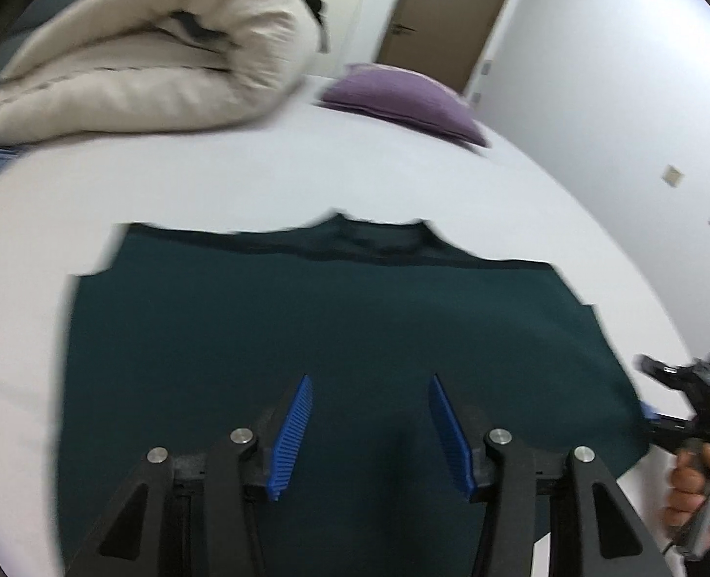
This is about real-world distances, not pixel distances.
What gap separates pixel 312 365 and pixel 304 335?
0.018 meters

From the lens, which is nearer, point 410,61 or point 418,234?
point 418,234

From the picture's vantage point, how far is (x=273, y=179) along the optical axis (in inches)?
12.03

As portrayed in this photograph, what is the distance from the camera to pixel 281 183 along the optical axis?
0.303 metres

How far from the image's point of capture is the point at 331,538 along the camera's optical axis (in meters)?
0.092

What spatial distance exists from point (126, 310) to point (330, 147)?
35.2 cm

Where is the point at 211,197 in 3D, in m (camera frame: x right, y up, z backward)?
(-0.140, 0.090, -0.262)

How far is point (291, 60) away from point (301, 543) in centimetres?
51.1

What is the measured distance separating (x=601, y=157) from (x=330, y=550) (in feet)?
6.163

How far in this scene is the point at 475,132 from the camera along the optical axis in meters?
0.570

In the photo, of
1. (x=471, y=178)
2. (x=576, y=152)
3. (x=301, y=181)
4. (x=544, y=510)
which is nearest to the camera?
(x=544, y=510)

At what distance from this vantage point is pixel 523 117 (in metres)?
1.724

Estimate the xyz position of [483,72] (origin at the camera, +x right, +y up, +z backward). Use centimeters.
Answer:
(117.0, 205.0, -211.1)

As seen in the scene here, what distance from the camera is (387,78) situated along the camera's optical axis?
0.551 metres

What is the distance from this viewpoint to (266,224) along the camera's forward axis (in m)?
0.253

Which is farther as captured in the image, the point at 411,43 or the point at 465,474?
the point at 411,43

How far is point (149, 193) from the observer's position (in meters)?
0.248

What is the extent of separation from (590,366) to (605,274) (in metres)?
0.316

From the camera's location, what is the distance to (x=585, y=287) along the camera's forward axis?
33.3 cm

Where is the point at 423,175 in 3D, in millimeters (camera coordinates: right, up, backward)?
(98, 165, -409)

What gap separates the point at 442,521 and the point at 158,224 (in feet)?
0.964

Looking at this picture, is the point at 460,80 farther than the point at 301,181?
Yes

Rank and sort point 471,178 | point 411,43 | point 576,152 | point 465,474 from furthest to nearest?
1. point 411,43
2. point 576,152
3. point 471,178
4. point 465,474
